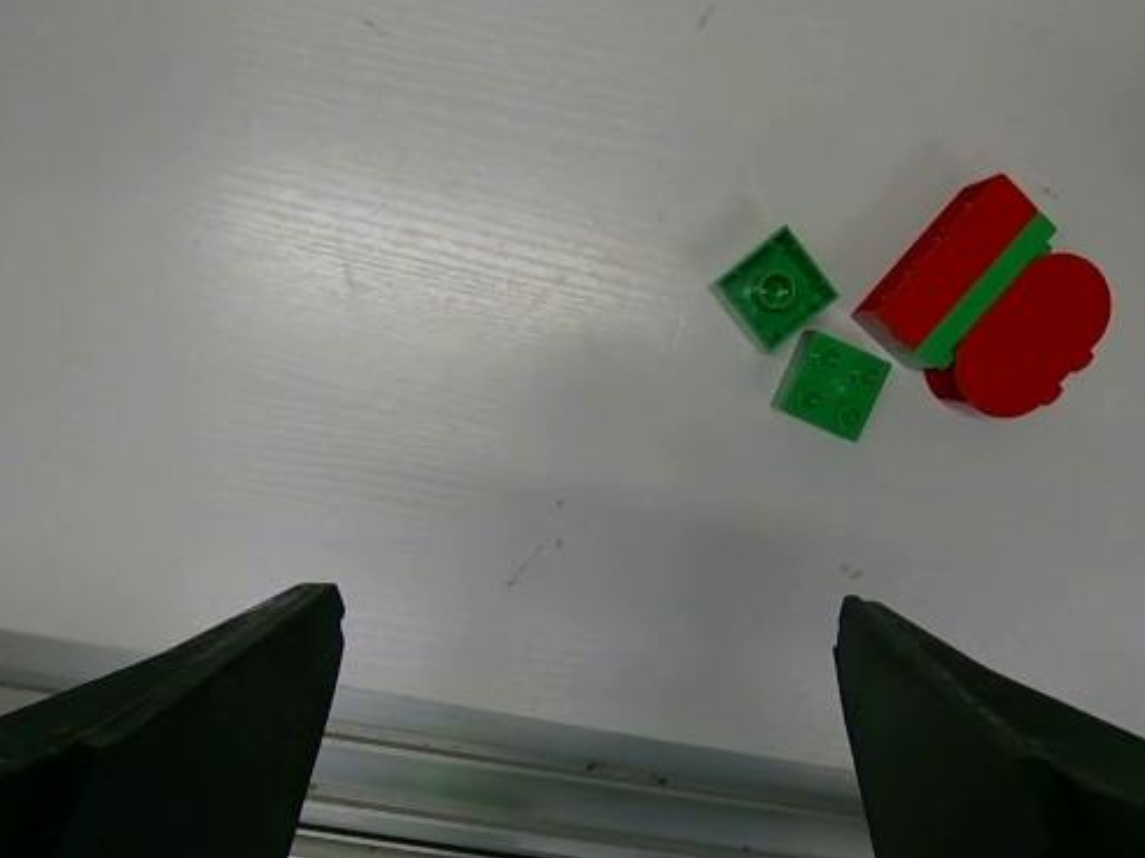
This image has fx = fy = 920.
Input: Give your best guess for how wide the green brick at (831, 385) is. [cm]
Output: Approx. 3.4 centimetres
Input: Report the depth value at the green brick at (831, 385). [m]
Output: Approx. 0.333 metres
